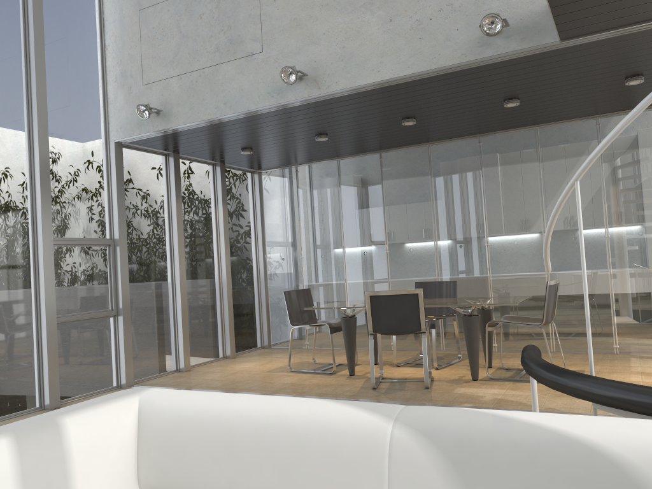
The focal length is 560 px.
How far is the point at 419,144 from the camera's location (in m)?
7.39

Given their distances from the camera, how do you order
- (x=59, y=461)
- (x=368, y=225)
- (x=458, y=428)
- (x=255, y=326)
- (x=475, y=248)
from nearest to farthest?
(x=458, y=428), (x=59, y=461), (x=475, y=248), (x=368, y=225), (x=255, y=326)

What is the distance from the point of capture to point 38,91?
5.41 meters

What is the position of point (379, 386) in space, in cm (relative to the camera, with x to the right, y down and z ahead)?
(52, 136, 543)

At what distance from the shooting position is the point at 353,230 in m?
7.89

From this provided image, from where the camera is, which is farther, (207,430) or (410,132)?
(410,132)

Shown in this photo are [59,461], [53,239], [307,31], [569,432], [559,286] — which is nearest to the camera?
[569,432]

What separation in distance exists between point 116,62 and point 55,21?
69cm

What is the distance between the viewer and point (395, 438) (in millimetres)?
1704

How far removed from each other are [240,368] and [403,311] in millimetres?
2561

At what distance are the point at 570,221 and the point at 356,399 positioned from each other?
3.47 meters

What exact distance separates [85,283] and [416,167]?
426 cm

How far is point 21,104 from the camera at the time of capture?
5.38 metres

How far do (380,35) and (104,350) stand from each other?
4222 mm

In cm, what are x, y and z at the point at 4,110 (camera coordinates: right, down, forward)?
(-297, -124, 522)

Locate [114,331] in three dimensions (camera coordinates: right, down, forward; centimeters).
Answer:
(-230, 94, 614)

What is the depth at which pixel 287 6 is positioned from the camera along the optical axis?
515 centimetres

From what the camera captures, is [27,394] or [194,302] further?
[194,302]

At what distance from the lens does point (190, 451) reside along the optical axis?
2.03 meters

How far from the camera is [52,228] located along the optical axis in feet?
17.8

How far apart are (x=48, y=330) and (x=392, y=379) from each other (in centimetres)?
336

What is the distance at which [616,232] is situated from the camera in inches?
249

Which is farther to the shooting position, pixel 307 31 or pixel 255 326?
pixel 255 326
